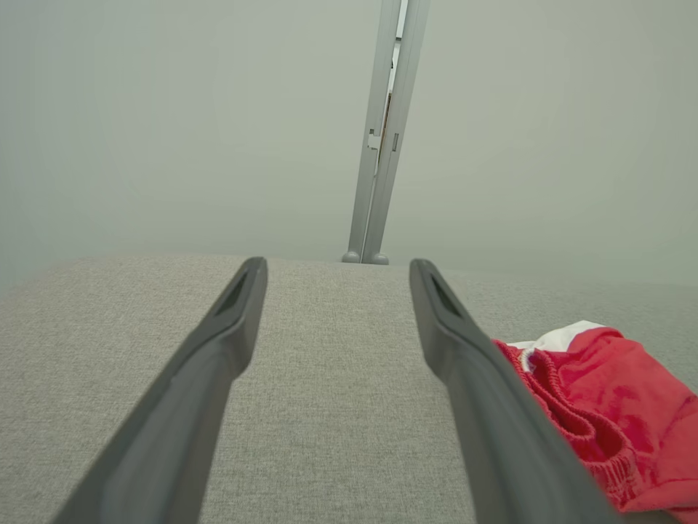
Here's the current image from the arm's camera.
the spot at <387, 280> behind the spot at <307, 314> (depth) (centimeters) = 9.3
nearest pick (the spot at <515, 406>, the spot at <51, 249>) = spot at <515, 406>
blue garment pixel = Not in view
